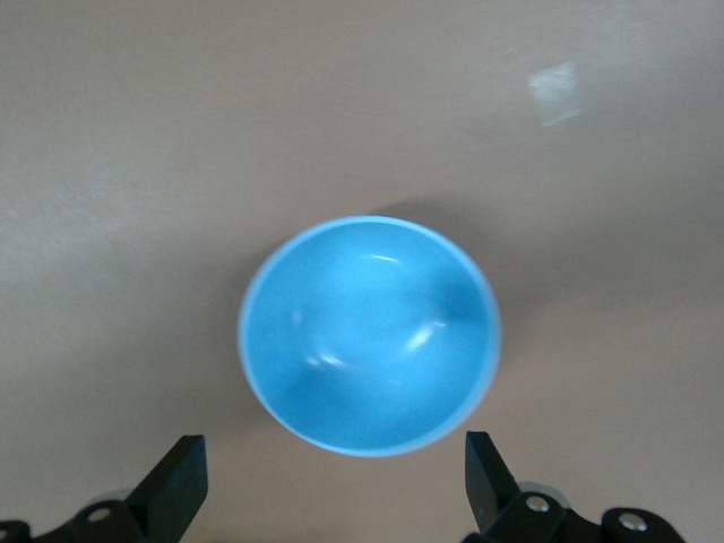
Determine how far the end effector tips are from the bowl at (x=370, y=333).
Around 11.3 cm to the bowl at (x=370, y=333).
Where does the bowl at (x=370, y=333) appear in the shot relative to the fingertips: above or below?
In the shot, the bowl at (x=370, y=333) is above the fingertips.
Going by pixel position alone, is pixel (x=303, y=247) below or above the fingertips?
Pixel (x=303, y=247) appears above the fingertips in the 2D image.
